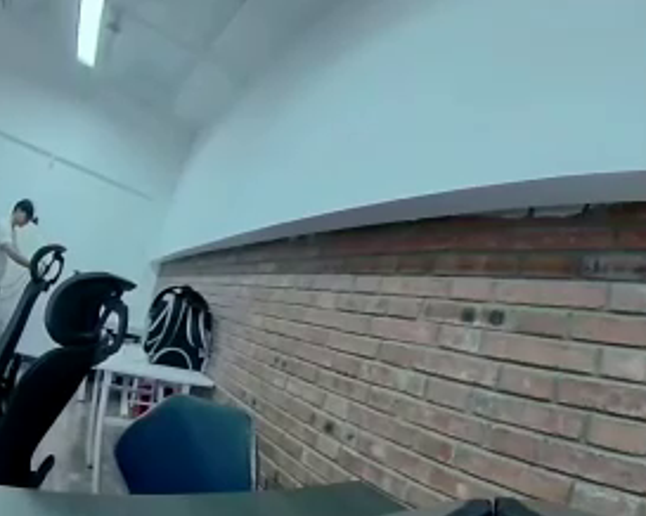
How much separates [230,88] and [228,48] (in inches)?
20.97

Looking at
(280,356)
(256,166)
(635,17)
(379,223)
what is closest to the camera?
(635,17)

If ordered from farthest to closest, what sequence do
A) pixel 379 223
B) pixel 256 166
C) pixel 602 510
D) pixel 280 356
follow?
pixel 256 166 > pixel 280 356 > pixel 379 223 > pixel 602 510

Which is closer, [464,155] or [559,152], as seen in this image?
[559,152]

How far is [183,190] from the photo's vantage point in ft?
12.825

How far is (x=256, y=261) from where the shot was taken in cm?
185.1

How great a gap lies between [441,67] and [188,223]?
96.16 inches

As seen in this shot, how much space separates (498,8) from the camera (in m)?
0.884

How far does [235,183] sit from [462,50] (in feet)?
4.967

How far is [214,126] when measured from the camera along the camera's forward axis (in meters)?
4.028

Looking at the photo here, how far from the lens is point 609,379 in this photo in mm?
417

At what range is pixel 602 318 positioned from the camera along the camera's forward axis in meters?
0.467

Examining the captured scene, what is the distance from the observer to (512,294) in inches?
25.20

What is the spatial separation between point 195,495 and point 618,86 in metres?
1.052

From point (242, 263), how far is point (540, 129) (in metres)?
1.668

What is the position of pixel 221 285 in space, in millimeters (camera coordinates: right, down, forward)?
(-586, 146, 2222)

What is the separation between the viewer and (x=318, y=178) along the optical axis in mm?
1258

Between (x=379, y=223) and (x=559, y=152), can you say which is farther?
(x=379, y=223)

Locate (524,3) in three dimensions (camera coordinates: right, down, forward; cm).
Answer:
(45.9, -72.7, 79.9)

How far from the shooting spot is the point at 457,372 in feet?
2.225

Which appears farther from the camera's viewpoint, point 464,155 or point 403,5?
point 403,5

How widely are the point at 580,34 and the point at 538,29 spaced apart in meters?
0.133

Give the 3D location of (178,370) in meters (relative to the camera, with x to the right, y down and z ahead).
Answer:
(-0.774, 0.546, 1.930)
